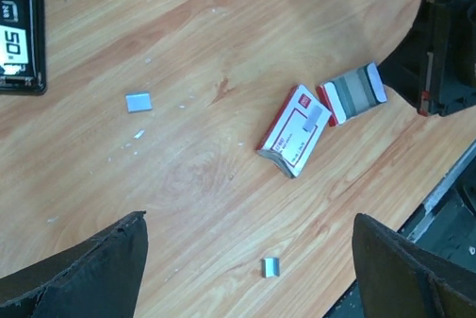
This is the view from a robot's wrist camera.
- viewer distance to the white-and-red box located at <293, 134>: 33 cm
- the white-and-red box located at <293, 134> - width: 4 cm
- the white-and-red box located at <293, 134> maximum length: 7 cm
